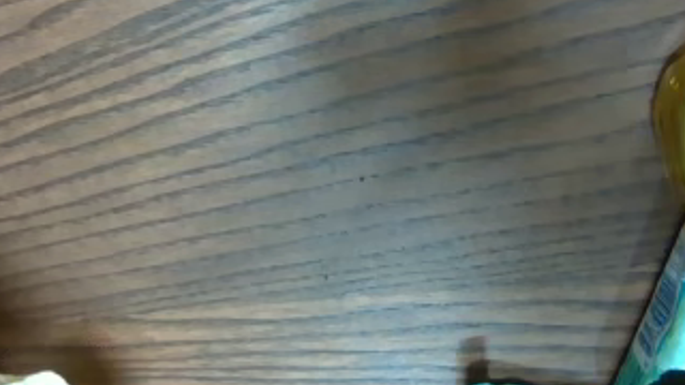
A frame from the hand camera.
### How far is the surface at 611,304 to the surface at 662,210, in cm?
3.6

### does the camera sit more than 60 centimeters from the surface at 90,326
nope

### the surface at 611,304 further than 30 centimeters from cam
nope

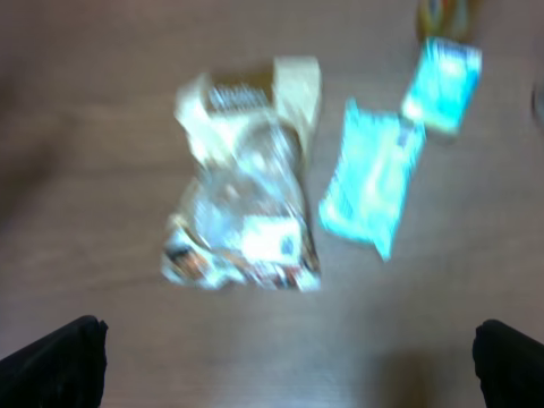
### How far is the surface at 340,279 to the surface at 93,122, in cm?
32.4

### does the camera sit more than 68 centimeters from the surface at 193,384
nope

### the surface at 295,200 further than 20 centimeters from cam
yep

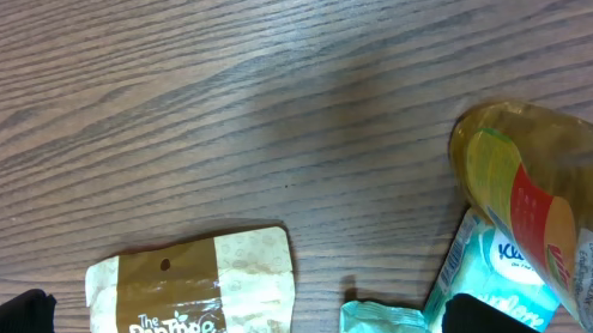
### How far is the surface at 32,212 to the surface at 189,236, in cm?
11.8

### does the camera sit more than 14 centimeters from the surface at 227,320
yep

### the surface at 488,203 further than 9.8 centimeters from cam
yep

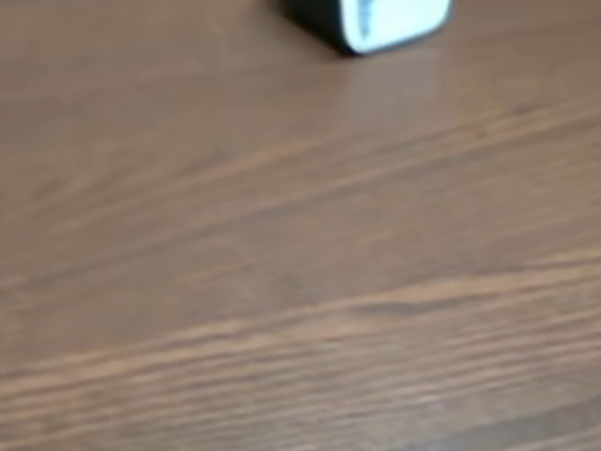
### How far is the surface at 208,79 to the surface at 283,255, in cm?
16.7

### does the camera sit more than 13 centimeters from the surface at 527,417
yep

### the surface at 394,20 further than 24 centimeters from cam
yep

